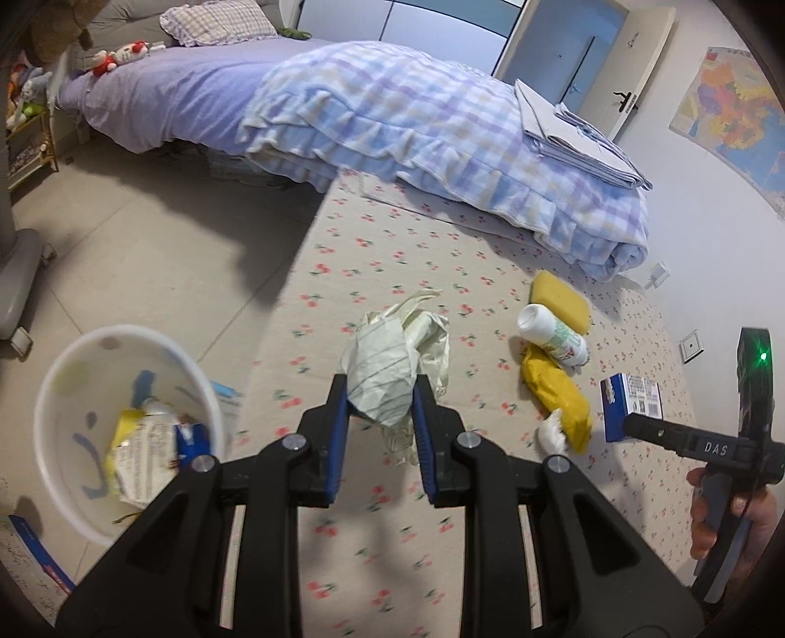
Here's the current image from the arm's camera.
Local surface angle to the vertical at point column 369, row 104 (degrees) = 36
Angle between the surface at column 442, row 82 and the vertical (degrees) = 68
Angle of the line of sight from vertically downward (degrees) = 39
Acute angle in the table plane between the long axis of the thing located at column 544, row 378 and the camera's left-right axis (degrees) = 52
